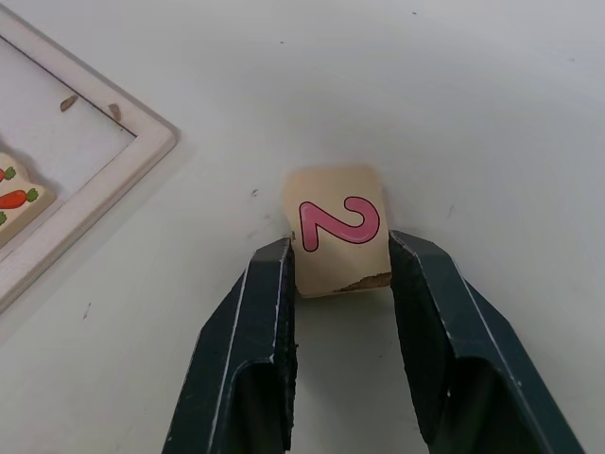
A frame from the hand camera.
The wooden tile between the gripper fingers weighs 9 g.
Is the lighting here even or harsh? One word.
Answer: Even
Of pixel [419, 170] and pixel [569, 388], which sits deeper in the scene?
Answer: pixel [419, 170]
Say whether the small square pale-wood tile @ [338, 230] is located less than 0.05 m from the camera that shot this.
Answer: No
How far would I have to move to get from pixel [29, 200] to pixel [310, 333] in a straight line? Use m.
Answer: 0.09
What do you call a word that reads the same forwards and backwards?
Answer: A palindrome
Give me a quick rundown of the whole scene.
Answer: A dark two-finger gripper reaches in from the bottom, with its fingertips on either side of a pale wooden tile marked with a pink 2. The tile is over a plain white surface. At the left is the corner of a pale-framed tray or board, with part of a tile showing carrots inside it.
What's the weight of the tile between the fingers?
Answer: 9 g
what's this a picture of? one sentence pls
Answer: A wrist-camera view of dark gripper fingers on either side of a small wooden tile with a pink number on it, above a white surface.
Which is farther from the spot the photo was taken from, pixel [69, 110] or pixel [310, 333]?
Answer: pixel [69, 110]
